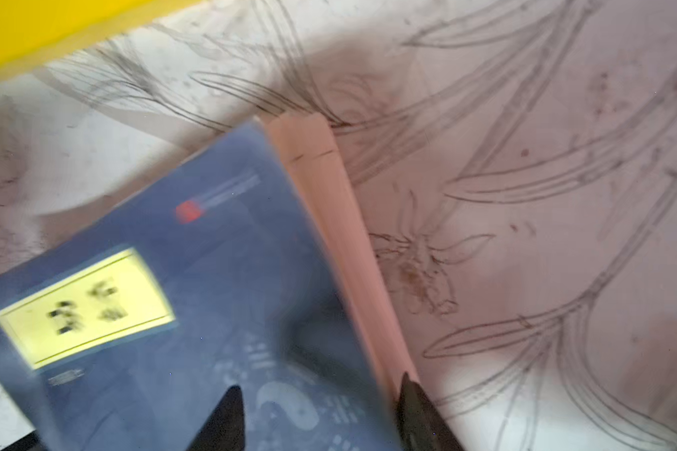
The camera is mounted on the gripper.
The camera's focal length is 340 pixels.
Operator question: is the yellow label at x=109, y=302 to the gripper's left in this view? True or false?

True.

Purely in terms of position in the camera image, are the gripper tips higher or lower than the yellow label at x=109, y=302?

Lower.

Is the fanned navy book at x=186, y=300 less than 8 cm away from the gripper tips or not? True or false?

True.

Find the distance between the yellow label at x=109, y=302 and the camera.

13.3 cm.

